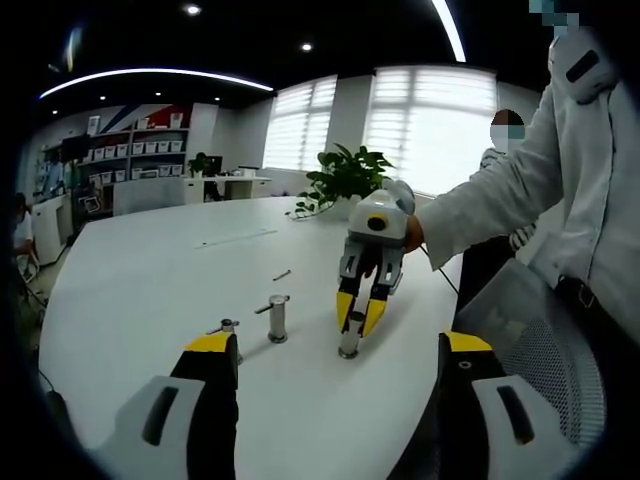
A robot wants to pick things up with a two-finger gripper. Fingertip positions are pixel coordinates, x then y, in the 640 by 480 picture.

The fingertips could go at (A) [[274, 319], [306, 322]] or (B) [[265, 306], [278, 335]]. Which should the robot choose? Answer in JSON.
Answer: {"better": "B", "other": "finger_hits_object"}

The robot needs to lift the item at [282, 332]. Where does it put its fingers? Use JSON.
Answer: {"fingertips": [[258, 317], [290, 321]]}

